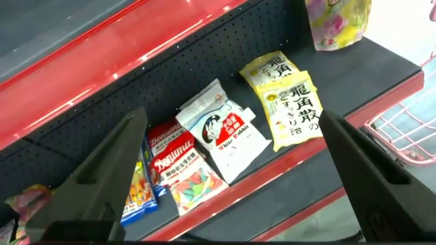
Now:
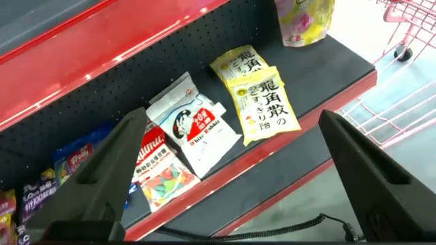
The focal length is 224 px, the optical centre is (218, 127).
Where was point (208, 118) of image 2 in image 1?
[237, 123]
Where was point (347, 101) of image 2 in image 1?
[388, 106]
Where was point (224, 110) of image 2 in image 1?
[253, 115]
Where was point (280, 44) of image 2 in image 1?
[311, 49]
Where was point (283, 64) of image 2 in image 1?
[315, 68]
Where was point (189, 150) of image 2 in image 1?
[218, 155]
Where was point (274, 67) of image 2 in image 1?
[306, 71]
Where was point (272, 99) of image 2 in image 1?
[304, 103]
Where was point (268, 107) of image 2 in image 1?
[299, 112]
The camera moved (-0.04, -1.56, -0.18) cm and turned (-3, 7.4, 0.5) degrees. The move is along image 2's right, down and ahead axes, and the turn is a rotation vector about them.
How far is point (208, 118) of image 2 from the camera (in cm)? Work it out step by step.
Match in image 1: (237, 123)
Lens distortion: small
Without the rotation = (237, 123) rotated by (3, -7.4, -0.5) degrees = (208, 111)
Parallax in y = 111 - 118 = -7 px, too small to triangulate
Depth ≈ 52.8 cm
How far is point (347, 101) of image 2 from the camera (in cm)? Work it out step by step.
Match in image 1: (388, 106)
Lens distortion: small
Without the rotation = (388, 106) rotated by (3, -7.4, -0.5) degrees = (347, 95)
Parallax in y = 95 - 101 = -6 px, too small to triangulate
Depth ≈ 57.0 cm
